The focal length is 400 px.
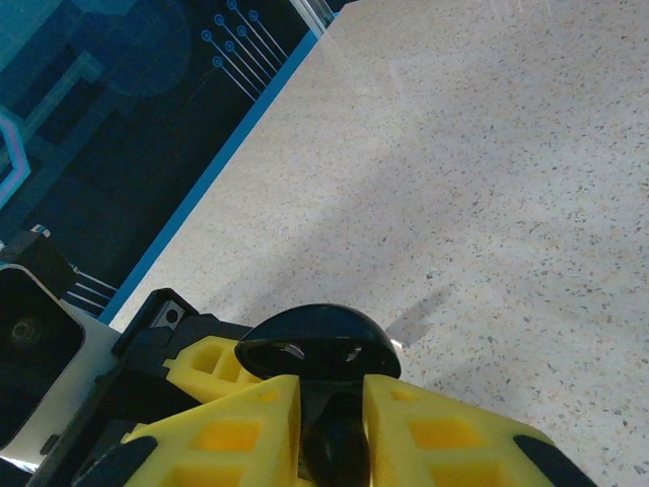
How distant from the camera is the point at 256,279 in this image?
0.454 metres

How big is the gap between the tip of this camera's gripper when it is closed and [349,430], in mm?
13

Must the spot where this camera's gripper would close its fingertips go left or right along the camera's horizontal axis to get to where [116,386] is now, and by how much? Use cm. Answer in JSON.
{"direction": "left", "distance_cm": 7.6}

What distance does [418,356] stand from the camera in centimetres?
29.1

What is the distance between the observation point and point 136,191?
67.3 centimetres

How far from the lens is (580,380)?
0.225m

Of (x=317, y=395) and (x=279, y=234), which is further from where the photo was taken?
(x=279, y=234)

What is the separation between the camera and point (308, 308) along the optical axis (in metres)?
0.108

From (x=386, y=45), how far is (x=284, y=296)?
15.24 inches

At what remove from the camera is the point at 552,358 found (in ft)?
0.783

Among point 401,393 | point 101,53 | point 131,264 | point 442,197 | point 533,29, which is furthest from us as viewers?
point 131,264

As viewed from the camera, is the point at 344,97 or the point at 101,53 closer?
the point at 344,97

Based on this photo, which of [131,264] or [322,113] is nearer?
[322,113]

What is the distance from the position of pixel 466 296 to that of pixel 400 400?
0.234 m

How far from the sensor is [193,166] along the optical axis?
0.723 meters

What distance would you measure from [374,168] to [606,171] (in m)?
0.214

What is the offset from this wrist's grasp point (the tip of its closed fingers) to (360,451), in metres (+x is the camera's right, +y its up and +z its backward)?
(0.007, -0.016, -0.005)

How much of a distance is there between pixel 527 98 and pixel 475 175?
0.088 meters

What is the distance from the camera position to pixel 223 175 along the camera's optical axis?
65.3 centimetres

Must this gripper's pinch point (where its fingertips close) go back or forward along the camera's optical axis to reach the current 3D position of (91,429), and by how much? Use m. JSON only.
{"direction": "forward", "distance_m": 0.040}

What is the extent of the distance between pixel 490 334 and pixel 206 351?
202mm

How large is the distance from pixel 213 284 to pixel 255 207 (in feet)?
0.386

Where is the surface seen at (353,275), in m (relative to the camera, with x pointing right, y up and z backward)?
(0.025, -0.026, -0.370)

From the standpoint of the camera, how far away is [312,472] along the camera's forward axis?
0.100 meters

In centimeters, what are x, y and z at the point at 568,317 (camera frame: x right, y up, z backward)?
(15.1, -4.3, -24.6)

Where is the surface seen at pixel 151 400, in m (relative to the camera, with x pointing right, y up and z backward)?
(-0.065, -0.057, -0.147)

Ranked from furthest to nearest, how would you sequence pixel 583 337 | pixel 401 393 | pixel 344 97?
pixel 344 97, pixel 583 337, pixel 401 393
